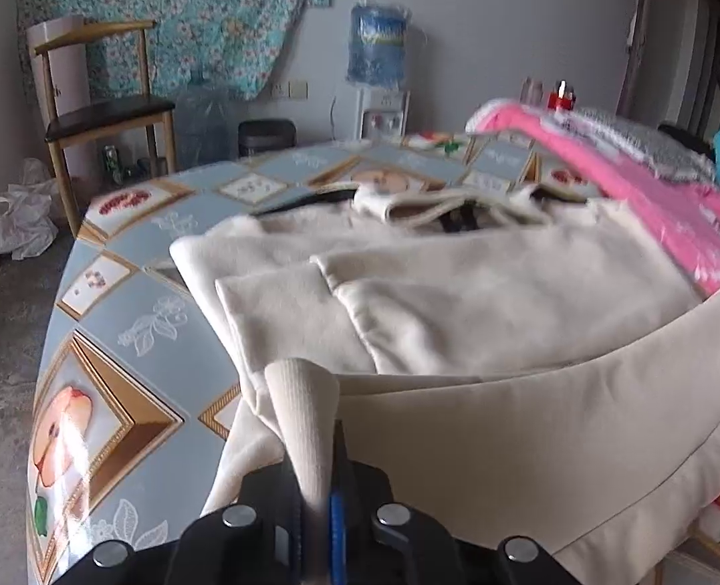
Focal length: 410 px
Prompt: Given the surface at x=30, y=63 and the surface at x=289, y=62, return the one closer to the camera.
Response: the surface at x=30, y=63

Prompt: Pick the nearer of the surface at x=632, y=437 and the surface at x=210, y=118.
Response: the surface at x=632, y=437

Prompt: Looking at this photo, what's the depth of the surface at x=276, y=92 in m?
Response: ~1.78 metres

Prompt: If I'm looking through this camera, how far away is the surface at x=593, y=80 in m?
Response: ~2.25 metres

